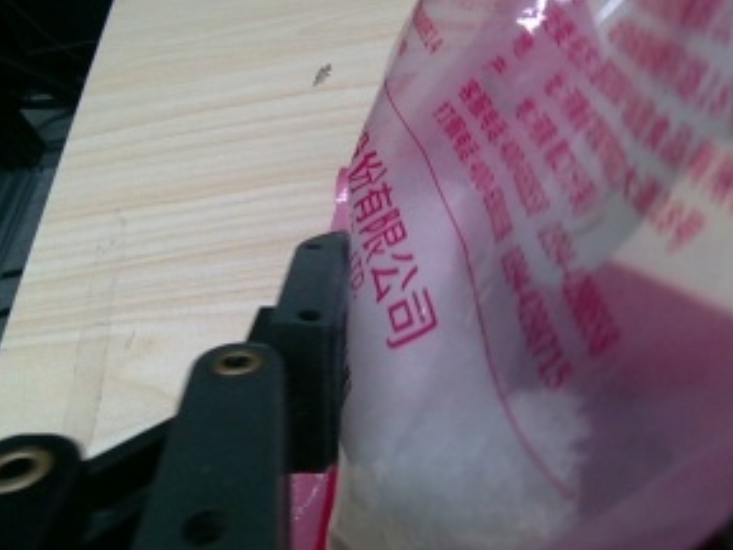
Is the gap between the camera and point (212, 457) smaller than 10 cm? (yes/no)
Yes.
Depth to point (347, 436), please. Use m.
0.080 m.
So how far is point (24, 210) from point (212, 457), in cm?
137.5 cm.
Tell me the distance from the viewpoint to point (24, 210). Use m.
1.214 m.
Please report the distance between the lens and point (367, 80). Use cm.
23.0 cm.
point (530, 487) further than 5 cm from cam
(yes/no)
Yes.
